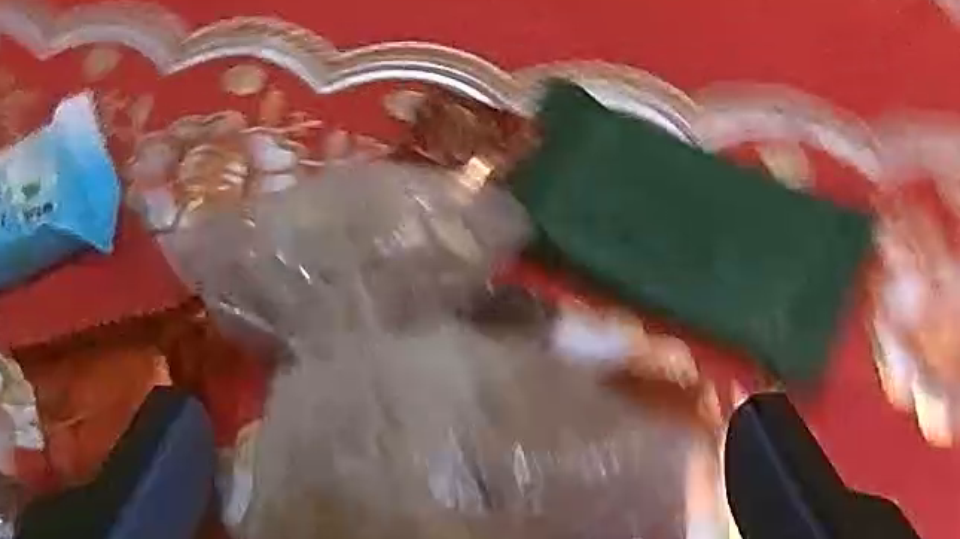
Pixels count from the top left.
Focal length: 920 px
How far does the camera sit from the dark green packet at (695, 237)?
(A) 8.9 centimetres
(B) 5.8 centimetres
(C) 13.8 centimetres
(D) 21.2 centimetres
(D) 21.2 centimetres
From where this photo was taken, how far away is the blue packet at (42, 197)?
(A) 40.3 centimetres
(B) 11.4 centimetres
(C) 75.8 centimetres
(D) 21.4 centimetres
(D) 21.4 centimetres
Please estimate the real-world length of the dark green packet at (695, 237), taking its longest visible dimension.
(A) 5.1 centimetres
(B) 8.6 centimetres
(B) 8.6 centimetres
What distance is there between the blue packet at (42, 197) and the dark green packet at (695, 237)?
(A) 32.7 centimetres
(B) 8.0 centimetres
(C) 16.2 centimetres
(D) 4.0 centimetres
(C) 16.2 centimetres
